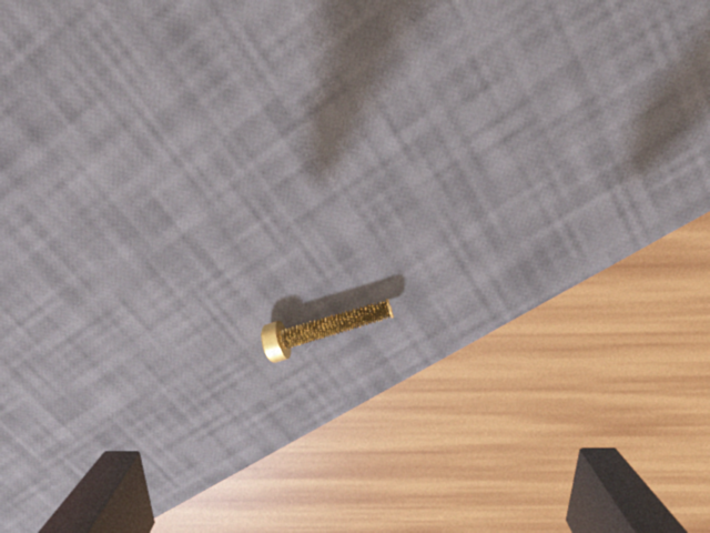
the bolt at (304,333) camera distance: 6.5 inches
spatial distance the bolt at (304,333) to the spot at (687,101): 6.1 inches
est. distance the spot at (672,101) to the spot at (144,184): 7.3 inches
depth separation the spot at (672,101) to the spot at (559,471): 2.0 inches
camera-to-spot at (687,101) distance: 5.8 inches
